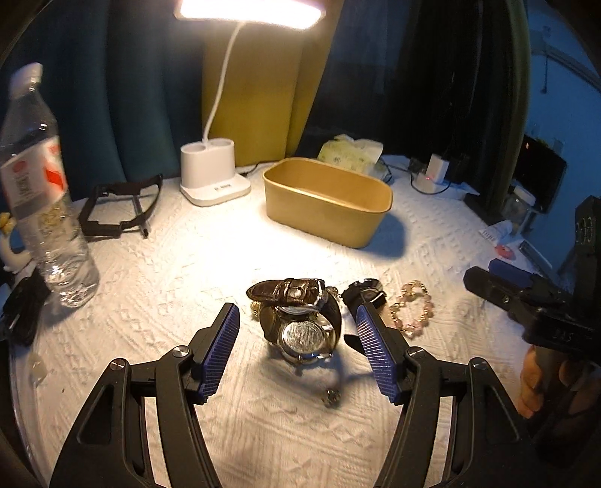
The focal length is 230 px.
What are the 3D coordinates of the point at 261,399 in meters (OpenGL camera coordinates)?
(-0.025, -0.105, -0.131)

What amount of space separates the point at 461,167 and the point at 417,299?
440 millimetres

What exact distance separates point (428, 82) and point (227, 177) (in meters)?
0.989

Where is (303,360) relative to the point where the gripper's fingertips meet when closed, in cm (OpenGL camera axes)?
(0.4, -4.7, -2.1)

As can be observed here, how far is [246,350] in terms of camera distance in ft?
0.524

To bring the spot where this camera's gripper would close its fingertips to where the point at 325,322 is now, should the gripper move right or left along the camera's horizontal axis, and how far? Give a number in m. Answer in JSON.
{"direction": "right", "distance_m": 0.019}

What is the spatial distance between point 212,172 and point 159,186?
86 mm

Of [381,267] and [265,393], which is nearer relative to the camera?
[265,393]

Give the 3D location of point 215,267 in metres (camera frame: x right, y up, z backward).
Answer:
(-0.083, -0.022, -0.221)

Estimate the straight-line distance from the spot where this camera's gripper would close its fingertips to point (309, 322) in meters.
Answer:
0.029

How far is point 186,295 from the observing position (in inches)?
7.41

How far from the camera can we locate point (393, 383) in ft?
0.215

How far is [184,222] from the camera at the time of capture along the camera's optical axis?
0.899ft

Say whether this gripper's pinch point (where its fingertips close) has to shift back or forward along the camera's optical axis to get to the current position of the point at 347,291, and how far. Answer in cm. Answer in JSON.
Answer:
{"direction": "forward", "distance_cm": 5.5}

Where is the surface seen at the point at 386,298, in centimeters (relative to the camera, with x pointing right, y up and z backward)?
(8.9, -5.3, -21.7)

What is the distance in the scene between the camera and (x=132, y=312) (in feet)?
0.526

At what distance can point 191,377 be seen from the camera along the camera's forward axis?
0.065 metres

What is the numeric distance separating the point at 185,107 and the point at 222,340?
39.5 centimetres

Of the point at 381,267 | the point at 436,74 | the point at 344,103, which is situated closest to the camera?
the point at 381,267

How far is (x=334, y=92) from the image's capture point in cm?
49.2

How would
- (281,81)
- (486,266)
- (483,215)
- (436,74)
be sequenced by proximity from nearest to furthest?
1. (486,266)
2. (281,81)
3. (483,215)
4. (436,74)

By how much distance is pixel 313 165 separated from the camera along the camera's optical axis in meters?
0.343

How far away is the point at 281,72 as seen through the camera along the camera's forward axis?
319mm

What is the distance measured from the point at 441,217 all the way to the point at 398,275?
0.224 meters

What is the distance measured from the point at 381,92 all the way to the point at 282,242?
63.0 cm

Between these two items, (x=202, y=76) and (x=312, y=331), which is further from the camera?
(x=202, y=76)

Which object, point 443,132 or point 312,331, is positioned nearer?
point 312,331
